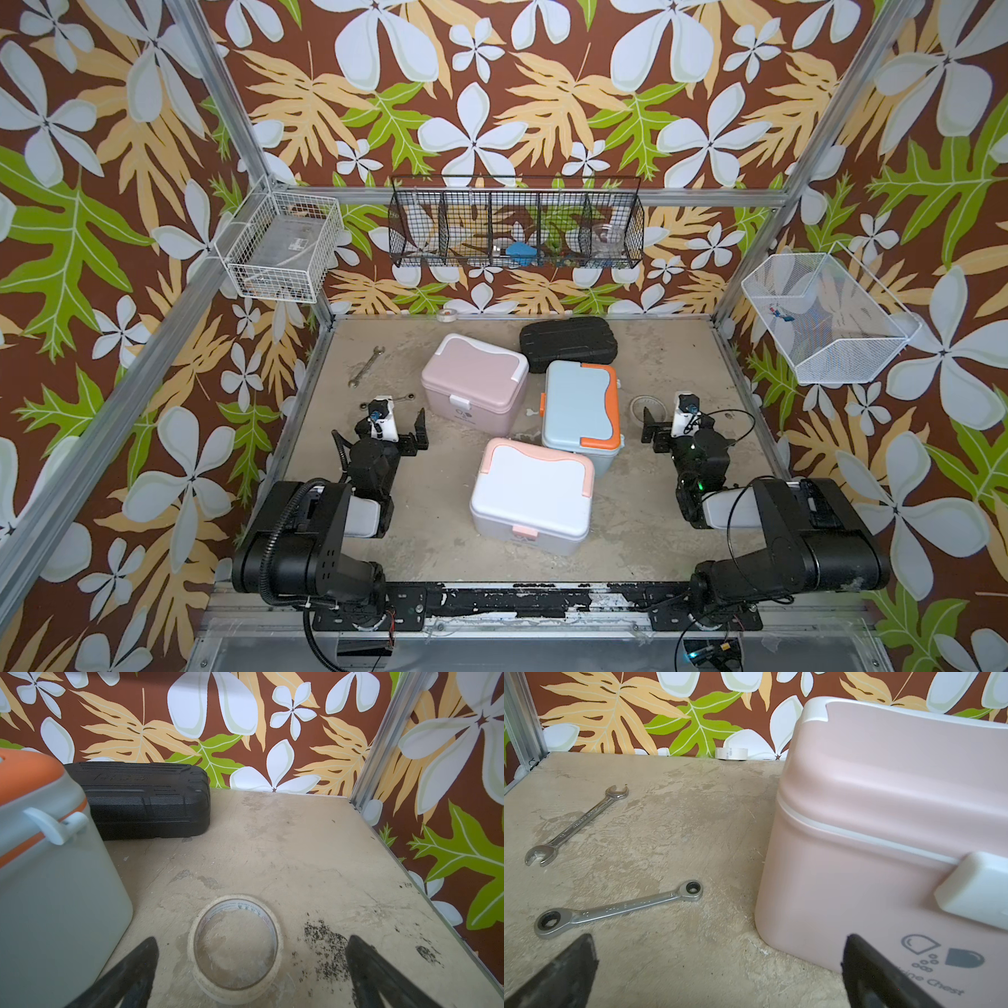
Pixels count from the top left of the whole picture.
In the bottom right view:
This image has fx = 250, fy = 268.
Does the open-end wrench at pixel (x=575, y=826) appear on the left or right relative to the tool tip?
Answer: Left
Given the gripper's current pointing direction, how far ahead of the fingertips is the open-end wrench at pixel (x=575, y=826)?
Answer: Approximately 196 mm
